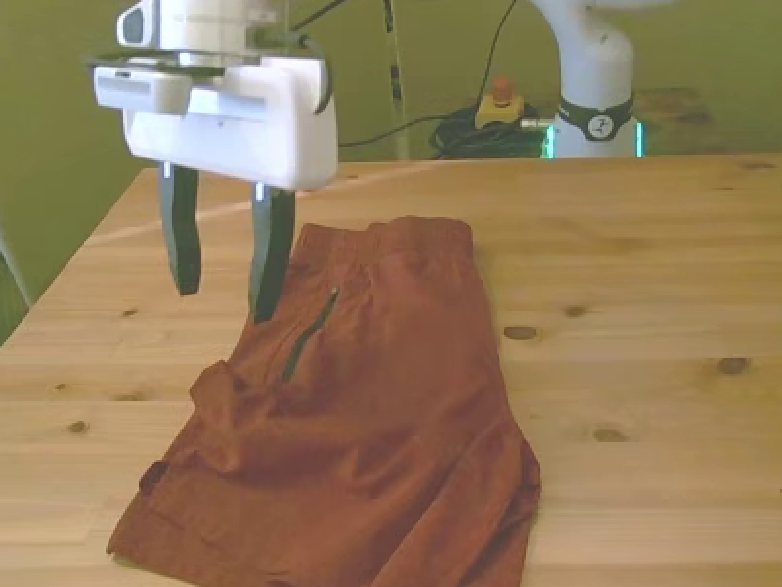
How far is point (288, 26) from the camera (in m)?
0.514
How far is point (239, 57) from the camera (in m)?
0.488
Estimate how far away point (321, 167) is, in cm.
47.6
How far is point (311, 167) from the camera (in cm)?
47.0
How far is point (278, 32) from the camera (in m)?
0.480
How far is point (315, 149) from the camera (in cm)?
47.1
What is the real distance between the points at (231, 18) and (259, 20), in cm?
1.7
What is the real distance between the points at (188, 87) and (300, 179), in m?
0.123
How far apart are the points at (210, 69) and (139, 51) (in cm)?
7.8
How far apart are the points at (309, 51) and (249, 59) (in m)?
0.044
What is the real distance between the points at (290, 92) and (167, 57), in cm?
12.2
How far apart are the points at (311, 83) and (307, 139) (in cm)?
3.5
